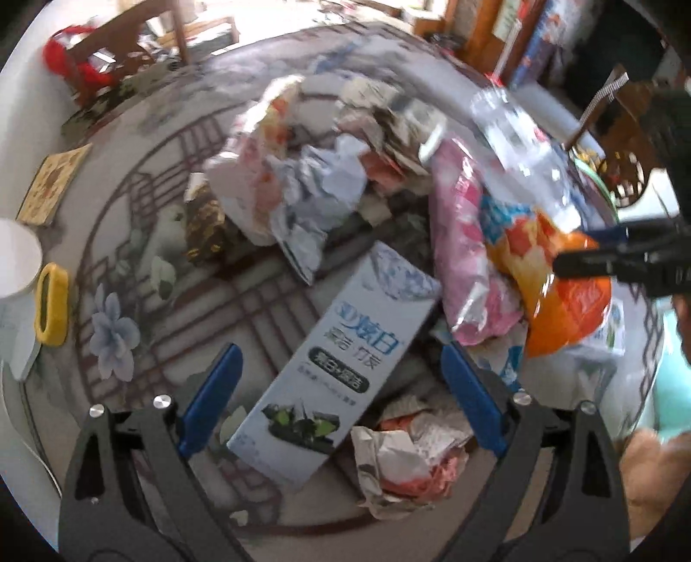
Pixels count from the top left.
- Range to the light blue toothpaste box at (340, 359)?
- The light blue toothpaste box at (340, 359) sits about 134 millimeters away.
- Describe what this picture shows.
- A gripper with black and blue fingers is over a round table strewn with a pale box, crumpled paper and colourful plastic packaging, with another gripper reaching in from the right.
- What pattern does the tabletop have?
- It has a dark lattice of crossing lines with flowers printed on a greyish surface.
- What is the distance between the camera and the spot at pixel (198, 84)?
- Maybe 287 millimeters.
